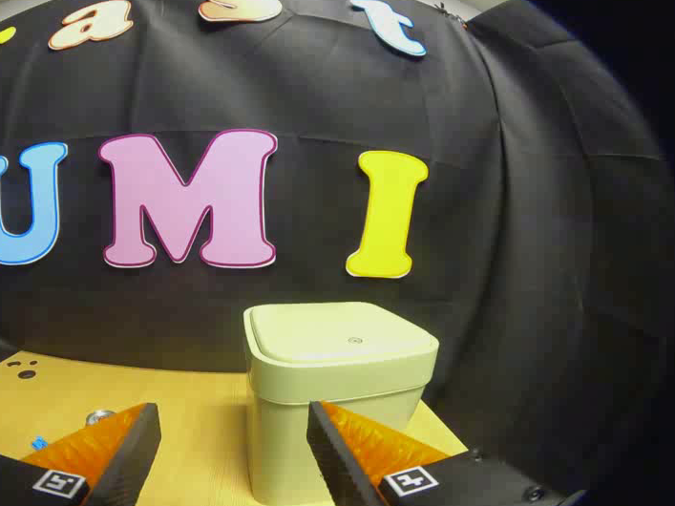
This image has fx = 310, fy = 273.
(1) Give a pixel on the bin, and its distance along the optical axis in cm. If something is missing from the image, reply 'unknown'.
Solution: (330,393), 25 centimeters
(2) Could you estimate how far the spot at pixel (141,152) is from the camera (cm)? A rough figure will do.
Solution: Roughly 47 centimeters.
